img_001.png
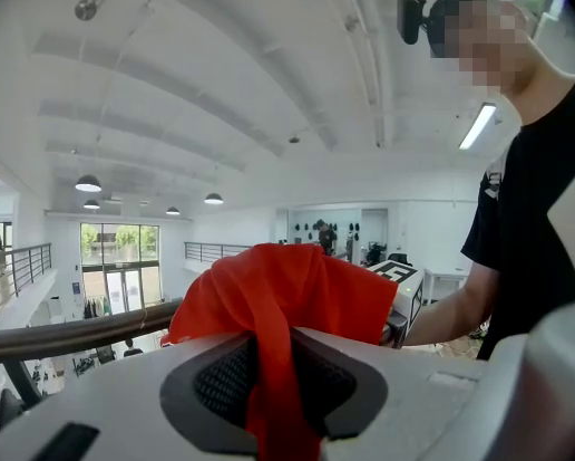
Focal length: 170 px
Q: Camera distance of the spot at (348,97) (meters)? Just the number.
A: 2.50
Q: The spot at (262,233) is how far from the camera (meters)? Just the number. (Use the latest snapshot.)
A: 5.46
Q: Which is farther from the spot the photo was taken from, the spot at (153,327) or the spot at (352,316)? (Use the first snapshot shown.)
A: spot at (153,327)
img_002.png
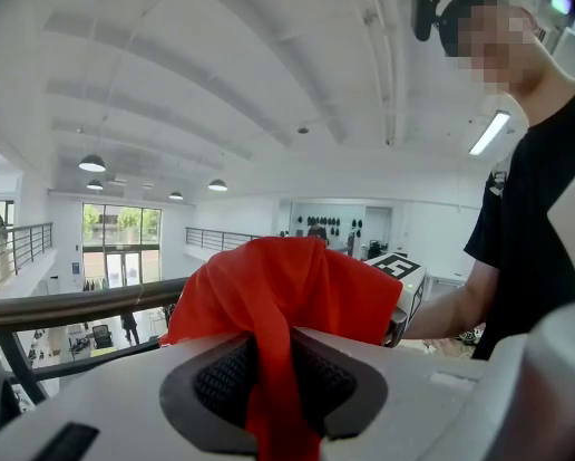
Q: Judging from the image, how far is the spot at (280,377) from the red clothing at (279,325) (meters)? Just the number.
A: 0.04
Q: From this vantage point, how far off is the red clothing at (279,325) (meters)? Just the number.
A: 0.10
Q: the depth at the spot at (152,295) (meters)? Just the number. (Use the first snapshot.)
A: 6.10
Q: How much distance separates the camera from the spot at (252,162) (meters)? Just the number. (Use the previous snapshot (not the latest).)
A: 5.27
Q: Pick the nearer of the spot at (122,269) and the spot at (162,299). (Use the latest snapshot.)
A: spot at (162,299)
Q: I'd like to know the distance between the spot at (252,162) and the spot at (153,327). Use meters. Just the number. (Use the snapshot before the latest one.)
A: 5.55
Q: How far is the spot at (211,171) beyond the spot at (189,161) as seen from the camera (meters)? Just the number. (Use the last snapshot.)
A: 1.16
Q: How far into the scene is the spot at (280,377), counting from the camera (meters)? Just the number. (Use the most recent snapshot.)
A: 0.09
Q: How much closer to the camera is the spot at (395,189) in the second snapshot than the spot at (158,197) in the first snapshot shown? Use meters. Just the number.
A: 1.81
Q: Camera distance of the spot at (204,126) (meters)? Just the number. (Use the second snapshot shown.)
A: 3.72
